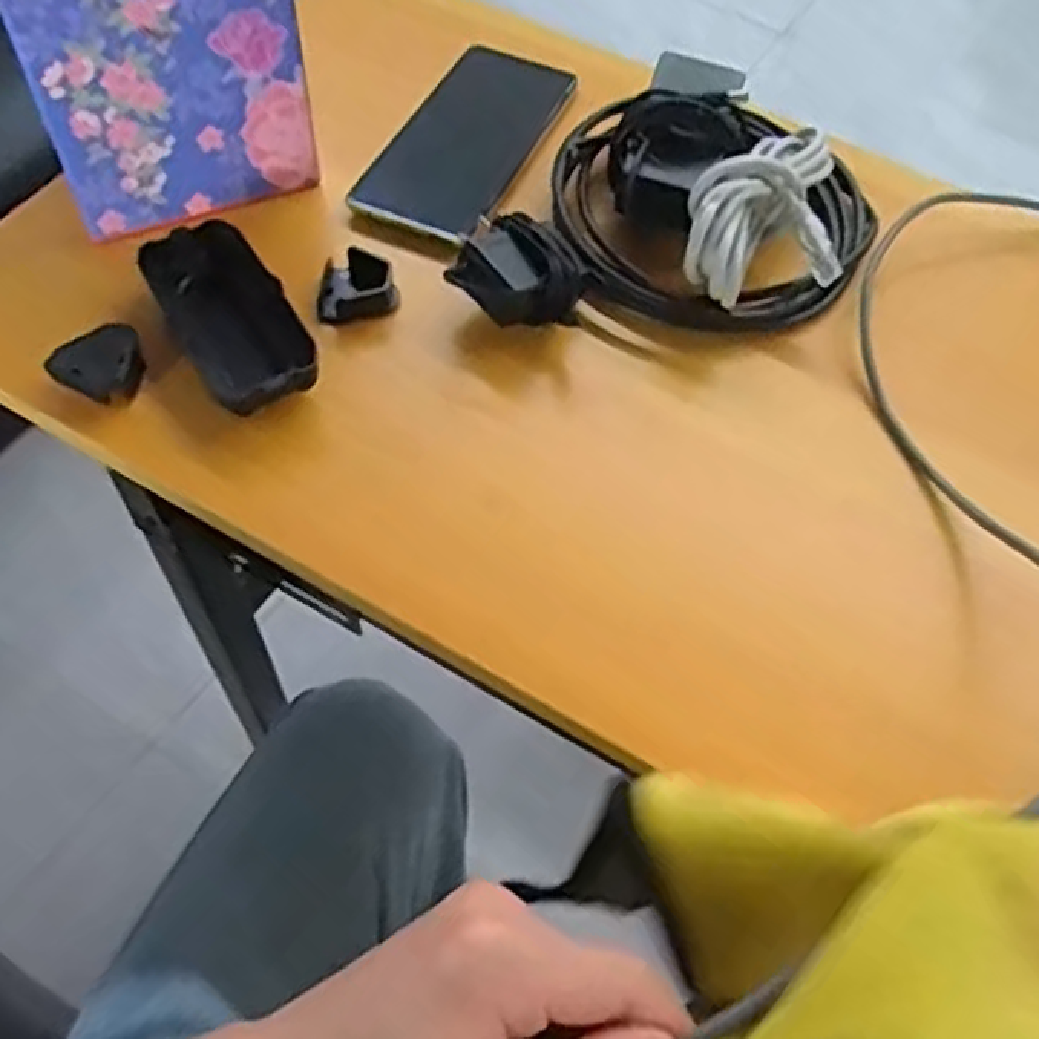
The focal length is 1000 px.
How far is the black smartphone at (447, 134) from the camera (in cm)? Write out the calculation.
Edge pixels: (533, 60), (395, 226)
Real size across the line of sight ≈ 12.1 cm
Size in the image = sqrt((533 - 395)^2 + (226 - 60)^2) = 216 px
Depth = focal length * real size / size in the image = 1000 * 12.1 / 216 = 56.0 cm
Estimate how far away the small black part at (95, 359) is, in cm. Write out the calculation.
Edge pixels: (44, 363), (145, 363)
Real size across the line of sight ≈ 4.7 cm
Size in the image = 145 - 44 = 101 px
Depth = focal length * real size / size in the image = 1000 * 4.7 / 101 = 46.5 cm
